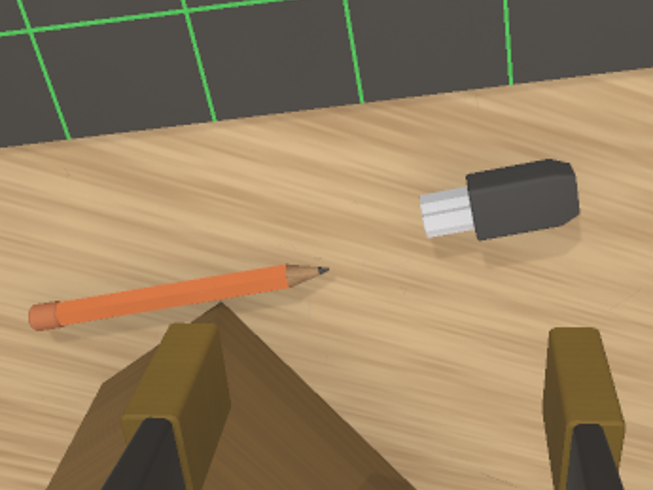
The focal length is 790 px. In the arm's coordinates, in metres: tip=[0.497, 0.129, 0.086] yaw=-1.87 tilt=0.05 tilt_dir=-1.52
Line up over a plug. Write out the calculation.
Plug: at (504, 201)
Where the gripper would land: (392, 150)
Gap right in the picture: about 0.033 m
Gap up in the picture: about -0.011 m
Picture right, in the arm's axes = (cos(yaw), sin(yaw)) = (cos(-1.87), sin(-1.87)) = (-0.295, -0.956)
Picture up, in the arm's axes = (-sin(yaw), cos(yaw)) = (0.956, -0.295)
Move = gap right * picture right + gap up * picture up = 0.033 * (-0.295, -0.956) + (-0.011) * (0.956, -0.295) = (-0.020, -0.028) m
Target = tip + move = (0.497, 0.129) + (-0.020, -0.028) = (0.477, 0.101) m
Distance to move = sqrt((-0.020)^2 + (-0.028)^2) = 0.034 m
Lined up before moving (within 0.02 m)? 0.034 >= 0.02, so no
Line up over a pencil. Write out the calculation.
Pencil: at (169, 296)
Where the gripper would land: (392, 150)
Gap right in the picture: about -0.073 m
Gap up in the picture: about -0.045 m
Picture right, in the arm's axes = (cos(yaw), sin(yaw)) = (cos(-1.87), sin(-1.87)) = (-0.295, -0.956)
Picture up, in the arm's axes = (-sin(yaw), cos(yaw)) = (0.956, -0.295)
Move = gap right * picture right + gap up * picture up = -0.073 * (-0.295, -0.956) + (-0.045) * (0.956, -0.295) = (-0.021, 0.083) m
Target = tip + move = (0.497, 0.129) + (-0.021, 0.083) = (0.476, 0.212) m
Distance to move = sqrt((-0.021)^2 + 0.083^2) = 0.086 m
Lined up before moving (within 0.02 m)? 0.086 >= 0.02, so no
